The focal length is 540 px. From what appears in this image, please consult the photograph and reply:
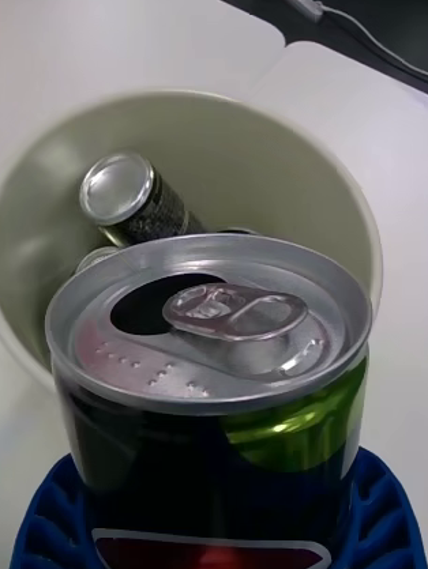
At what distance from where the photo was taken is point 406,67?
205.8 cm

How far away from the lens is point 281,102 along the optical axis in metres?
0.66

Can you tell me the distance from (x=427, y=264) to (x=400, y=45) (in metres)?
1.89

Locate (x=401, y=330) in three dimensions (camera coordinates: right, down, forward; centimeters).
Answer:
(18.6, 4.5, 52.6)

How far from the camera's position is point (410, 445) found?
1.553 ft

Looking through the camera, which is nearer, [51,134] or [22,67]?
[51,134]

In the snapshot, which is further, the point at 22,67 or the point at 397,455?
the point at 22,67

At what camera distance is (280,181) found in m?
0.35

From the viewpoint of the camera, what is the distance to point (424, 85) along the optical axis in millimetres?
2019

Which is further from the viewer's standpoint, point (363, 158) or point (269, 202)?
point (363, 158)

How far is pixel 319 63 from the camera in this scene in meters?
0.70

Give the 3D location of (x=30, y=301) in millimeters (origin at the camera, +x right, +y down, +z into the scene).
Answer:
(-109, 10, 320)

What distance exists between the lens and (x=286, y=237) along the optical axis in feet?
1.21

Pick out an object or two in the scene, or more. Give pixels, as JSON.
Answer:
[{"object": "can", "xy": [221, 440]}]

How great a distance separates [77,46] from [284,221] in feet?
1.46

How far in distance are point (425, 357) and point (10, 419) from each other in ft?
1.25

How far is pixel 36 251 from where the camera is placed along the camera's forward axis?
0.33 m

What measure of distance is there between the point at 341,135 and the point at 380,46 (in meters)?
1.72
